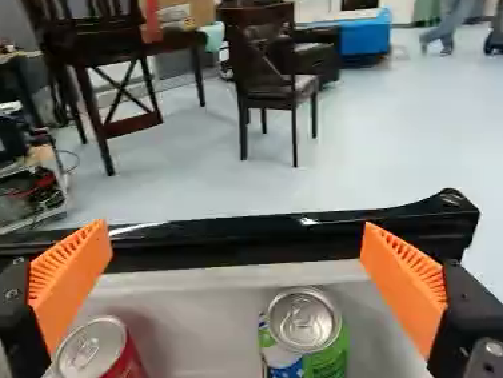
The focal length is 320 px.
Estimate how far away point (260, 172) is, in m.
1.903
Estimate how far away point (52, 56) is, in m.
2.106
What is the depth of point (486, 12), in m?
6.165
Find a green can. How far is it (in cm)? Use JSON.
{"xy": [302, 330], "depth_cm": 21.9}
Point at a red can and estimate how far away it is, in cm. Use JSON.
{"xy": [98, 370], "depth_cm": 22.4}
